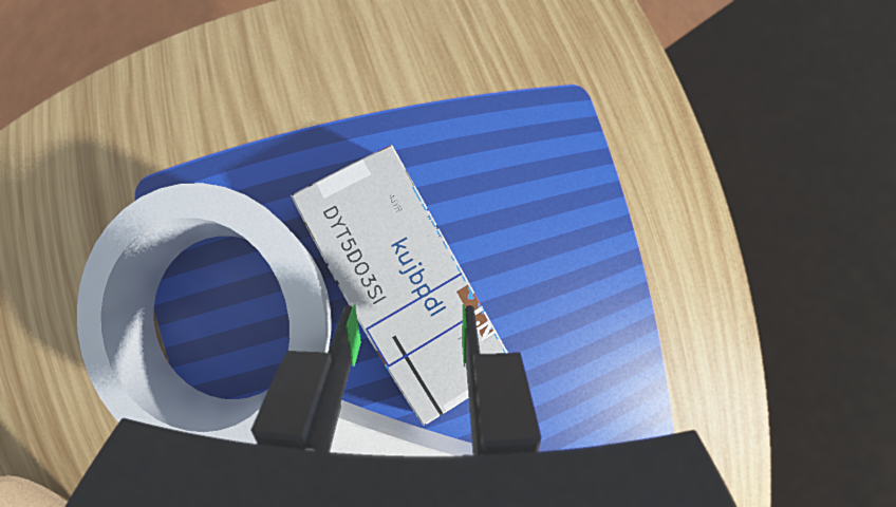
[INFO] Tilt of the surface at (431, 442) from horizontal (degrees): 90
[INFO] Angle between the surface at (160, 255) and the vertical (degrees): 0
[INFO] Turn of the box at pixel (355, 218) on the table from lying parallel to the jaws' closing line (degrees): 60
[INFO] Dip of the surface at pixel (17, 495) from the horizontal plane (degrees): 46
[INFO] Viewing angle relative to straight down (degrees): 15
